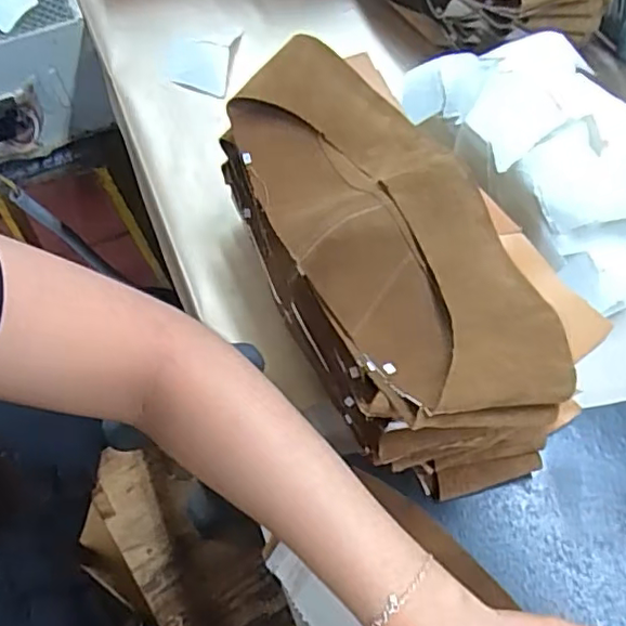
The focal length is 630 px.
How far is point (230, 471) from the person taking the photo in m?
0.34

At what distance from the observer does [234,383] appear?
0.34 meters

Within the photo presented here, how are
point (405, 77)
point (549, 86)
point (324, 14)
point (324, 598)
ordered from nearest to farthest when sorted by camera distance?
1. point (324, 598)
2. point (549, 86)
3. point (405, 77)
4. point (324, 14)

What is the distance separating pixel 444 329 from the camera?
0.39 meters

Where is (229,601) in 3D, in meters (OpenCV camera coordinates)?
(-0.083, 0.287, 0.622)

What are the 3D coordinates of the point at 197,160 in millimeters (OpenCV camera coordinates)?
(-114, -150, 617)

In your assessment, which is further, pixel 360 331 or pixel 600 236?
pixel 600 236

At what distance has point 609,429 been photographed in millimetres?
454

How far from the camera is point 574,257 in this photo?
491 mm

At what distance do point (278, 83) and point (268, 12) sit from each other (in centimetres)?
31.1

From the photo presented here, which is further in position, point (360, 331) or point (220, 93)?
point (220, 93)

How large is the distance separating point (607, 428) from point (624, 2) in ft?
1.52

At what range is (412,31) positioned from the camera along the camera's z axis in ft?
2.33

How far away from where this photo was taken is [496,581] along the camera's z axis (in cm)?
40.7

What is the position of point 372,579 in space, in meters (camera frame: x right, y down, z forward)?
(0.030, 0.134, 0.314)

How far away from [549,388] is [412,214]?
6.05 inches

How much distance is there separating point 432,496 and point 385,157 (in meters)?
0.25

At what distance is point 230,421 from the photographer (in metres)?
0.33

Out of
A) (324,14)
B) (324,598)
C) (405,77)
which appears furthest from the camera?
(324,14)

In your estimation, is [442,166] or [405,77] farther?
[405,77]

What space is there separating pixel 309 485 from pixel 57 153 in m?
0.70

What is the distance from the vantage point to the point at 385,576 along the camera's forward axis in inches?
12.38

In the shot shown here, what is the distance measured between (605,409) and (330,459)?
0.24 m
